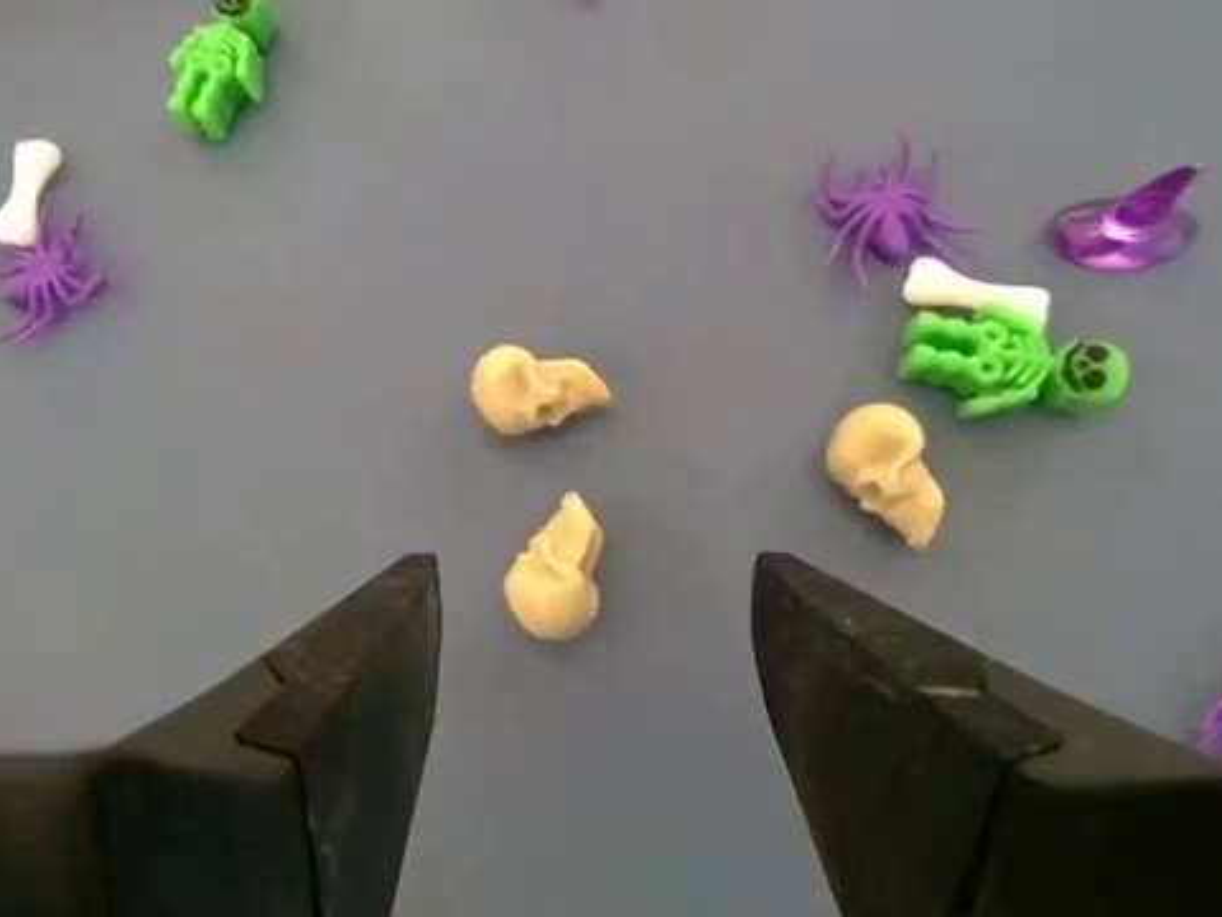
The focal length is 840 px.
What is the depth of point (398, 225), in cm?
17.4
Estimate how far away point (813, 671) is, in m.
0.09
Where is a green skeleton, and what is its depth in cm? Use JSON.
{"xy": [1011, 365], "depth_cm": 14.1}
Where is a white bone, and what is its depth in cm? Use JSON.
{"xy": [978, 289], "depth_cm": 14.9}
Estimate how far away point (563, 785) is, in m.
0.14
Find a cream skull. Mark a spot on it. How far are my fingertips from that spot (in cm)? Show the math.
Where the fingertips would meet: pixel (601, 599), depth ≈ 10.9 cm
Cream skull: pixel (551, 571), depth ≈ 14.0 cm
Ahead = object depth - fingertip depth = 14.0 - 10.9 = 3.1 cm
Right of the fingertips ≈ -0.5 cm
Down from the fingertips ≈ 0.1 cm
Straight-line distance = √(ahead² + right² + down²) = √(3.1² + (-0.5)² + 0.1²) = 3.1 cm
